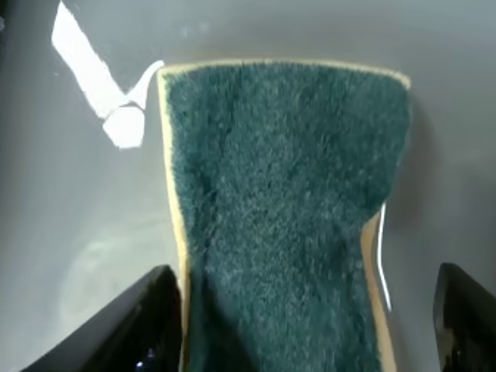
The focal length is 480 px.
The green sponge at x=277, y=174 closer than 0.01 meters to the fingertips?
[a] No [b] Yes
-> [a]
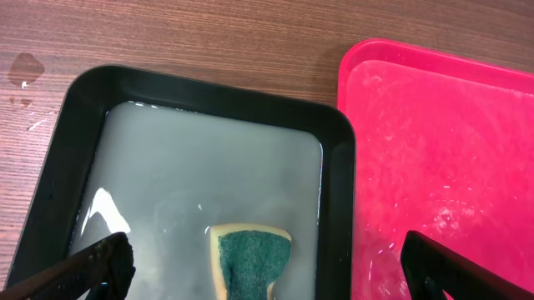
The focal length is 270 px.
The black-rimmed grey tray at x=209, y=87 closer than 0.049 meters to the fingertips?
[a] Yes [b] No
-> [b]
